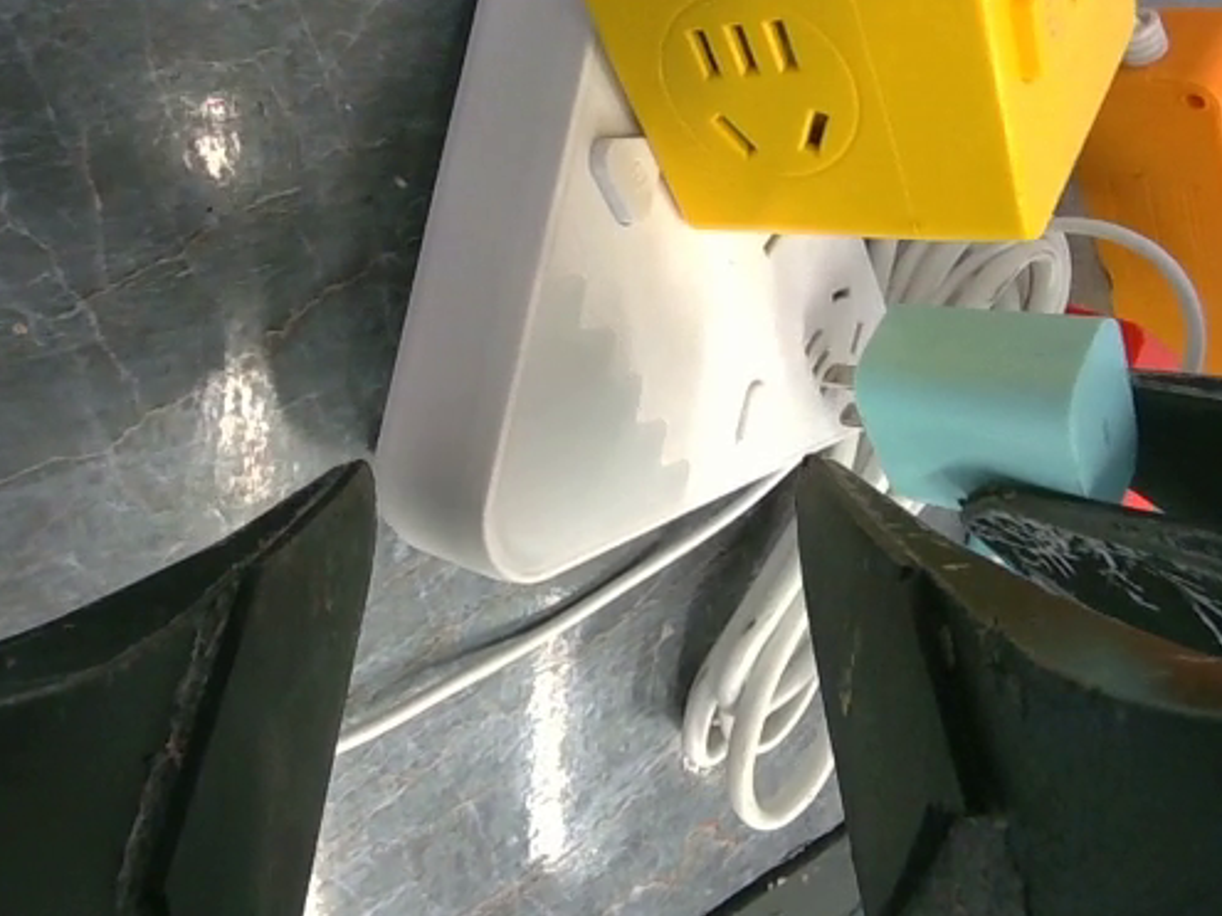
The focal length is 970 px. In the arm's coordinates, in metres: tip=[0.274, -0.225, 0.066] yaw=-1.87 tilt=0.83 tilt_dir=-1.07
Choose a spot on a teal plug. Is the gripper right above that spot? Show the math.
Teal plug: at (971, 396)
Where the gripper would land: (546, 461)
Offset right in the image ≈ 0.071 m
Offset up in the image ≈ 0.004 m
Image right, in the arm's axes = (cos(yaw), sin(yaw)) = (cos(-1.87), sin(-1.87)) = (-0.295, -0.956)
Image up, in the arm's axes = (-sin(yaw), cos(yaw)) = (0.956, -0.295)
Move = offset right × image right + offset up × image up = 0.071 × (-0.295, -0.956) + 0.004 × (0.956, -0.295) = (-0.017, -0.069) m
Goal = tip + move = (0.274, -0.225) + (-0.017, -0.069) = (0.257, -0.294) m
Length of the move = √((-0.017)² + (-0.069)²) = 0.071 m
Lined up (within 0.02 m)? 0.071 ≥ 0.02, so no
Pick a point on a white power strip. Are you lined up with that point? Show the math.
White power strip: at (611, 364)
Where the gripper would land: (546, 461)
Offset right in the image ≈ 0.016 m
Offset up in the image ≈ 0.013 m
Image right, in the arm's axes = (cos(yaw), sin(yaw)) = (cos(-1.87), sin(-1.87)) = (-0.295, -0.956)
Image up, in the arm's axes = (-sin(yaw), cos(yaw)) = (0.956, -0.295)
Move = offset right × image right + offset up × image up = 0.016 × (-0.295, -0.956) + 0.013 × (0.956, -0.295) = (0.008, -0.019) m
Goal = tip + move = (0.274, -0.225) + (0.008, -0.019) = (0.282, -0.244) m
Length of the move = √(0.008² + (-0.019)²) = 0.021 m
Lined up (within 0.02 m)? 0.021 ≥ 0.02, so no
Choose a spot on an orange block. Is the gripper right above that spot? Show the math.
Orange block: at (1181, 149)
Where the gripper would land: (546, 461)
Offset right in the image ≈ 0.234 m
Offset up in the image ≈ 0.033 m
Image right, in the arm's axes = (cos(yaw), sin(yaw)) = (cos(-1.87), sin(-1.87)) = (-0.295, -0.956)
Image up, in the arm's axes = (-sin(yaw), cos(yaw)) = (0.956, -0.295)
Move = offset right × image right + offset up × image up = 0.234 × (-0.295, -0.956) + 0.033 × (0.956, -0.295) = (-0.037, -0.233) m
Goal = tip + move = (0.274, -0.225) + (-0.037, -0.233) = (0.237, -0.458) m
Length of the move = √((-0.037)² + (-0.233)²) = 0.236 m
Lined up (within 0.02 m)? 0.236 ≥ 0.02, so no
